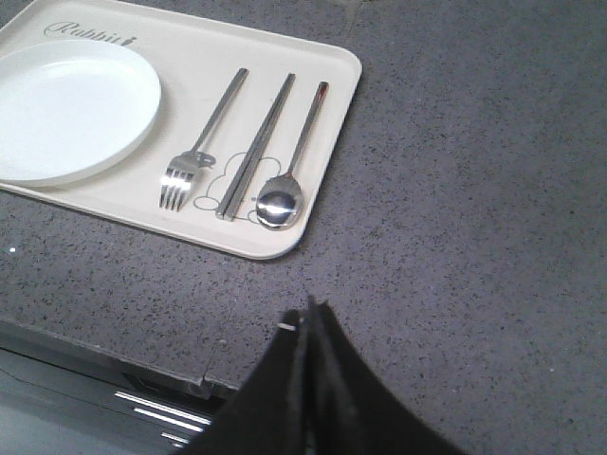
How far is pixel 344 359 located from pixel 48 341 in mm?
304

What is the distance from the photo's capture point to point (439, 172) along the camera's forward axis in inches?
16.19

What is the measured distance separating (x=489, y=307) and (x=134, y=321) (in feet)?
0.830

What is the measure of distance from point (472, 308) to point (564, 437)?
0.307 ft

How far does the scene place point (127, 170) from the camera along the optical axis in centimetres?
40.3

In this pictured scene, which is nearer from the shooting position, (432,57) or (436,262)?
(436,262)

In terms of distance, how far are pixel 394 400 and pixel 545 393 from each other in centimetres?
28.5

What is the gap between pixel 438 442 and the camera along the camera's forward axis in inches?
2.47

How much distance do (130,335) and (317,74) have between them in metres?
0.308

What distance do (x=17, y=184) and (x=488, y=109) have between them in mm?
427

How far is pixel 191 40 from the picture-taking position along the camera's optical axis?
0.508 metres

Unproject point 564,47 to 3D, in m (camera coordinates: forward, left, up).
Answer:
(0.519, -0.291, 0.186)

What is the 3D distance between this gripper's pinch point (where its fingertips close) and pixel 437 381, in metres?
0.225

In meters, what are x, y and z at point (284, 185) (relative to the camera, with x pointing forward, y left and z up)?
(0.380, 0.013, 0.025)

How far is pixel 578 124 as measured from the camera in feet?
1.475

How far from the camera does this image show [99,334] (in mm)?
322

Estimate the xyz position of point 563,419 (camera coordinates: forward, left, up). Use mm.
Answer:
(297, -166, -128)

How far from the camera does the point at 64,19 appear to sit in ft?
1.720

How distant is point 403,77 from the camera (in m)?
0.486

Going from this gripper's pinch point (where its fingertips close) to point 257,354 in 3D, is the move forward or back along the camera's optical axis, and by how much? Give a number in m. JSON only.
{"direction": "forward", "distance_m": 0.200}

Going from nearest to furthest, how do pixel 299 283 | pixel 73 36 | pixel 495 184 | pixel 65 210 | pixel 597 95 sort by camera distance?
pixel 299 283, pixel 65 210, pixel 495 184, pixel 597 95, pixel 73 36

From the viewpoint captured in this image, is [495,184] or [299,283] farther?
[495,184]

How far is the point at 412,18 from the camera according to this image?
0.546 meters

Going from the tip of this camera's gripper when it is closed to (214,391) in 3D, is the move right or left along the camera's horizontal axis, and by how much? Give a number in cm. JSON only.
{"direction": "left", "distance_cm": 6.0}

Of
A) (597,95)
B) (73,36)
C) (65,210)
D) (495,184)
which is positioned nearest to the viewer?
(65,210)

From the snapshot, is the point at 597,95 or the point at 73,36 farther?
the point at 73,36

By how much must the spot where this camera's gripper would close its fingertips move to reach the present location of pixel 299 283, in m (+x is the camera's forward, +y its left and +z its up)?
(0.231, 0.004, -0.018)
